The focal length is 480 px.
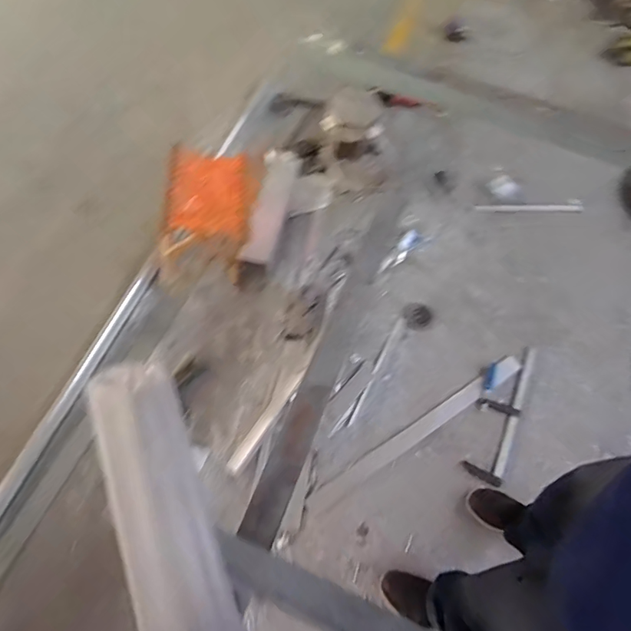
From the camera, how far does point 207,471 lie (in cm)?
133.8

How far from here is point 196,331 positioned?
157.3cm

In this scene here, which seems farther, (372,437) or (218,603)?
(372,437)

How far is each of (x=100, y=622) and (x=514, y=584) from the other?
109.1 cm

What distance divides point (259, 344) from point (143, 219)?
2.595 ft

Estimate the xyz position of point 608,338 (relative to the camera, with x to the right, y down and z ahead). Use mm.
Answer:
(1036, 80, 1715)

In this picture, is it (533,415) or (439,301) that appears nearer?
(533,415)

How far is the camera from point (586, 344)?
1.659 m

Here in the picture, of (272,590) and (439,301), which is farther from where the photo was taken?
(439,301)

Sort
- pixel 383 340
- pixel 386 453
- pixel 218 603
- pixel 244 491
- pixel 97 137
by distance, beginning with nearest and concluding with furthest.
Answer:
pixel 218 603
pixel 244 491
pixel 386 453
pixel 383 340
pixel 97 137

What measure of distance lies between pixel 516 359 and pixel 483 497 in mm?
473

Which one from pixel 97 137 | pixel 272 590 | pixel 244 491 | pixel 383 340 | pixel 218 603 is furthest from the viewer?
pixel 97 137

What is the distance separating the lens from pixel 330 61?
5.389 ft

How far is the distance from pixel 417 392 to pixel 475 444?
22.3cm

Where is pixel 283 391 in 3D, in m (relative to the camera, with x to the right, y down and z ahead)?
(-0.095, 0.225, 1.442)

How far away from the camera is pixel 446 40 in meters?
2.311

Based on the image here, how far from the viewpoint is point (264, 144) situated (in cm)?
189.9

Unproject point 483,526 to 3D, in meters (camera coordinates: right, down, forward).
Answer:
(0.464, 0.583, 1.341)

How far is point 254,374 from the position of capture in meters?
1.507

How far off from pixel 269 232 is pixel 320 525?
43.82 inches

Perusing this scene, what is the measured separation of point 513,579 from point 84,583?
1.115m

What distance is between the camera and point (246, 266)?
1.662 m

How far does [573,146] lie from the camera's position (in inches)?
64.80
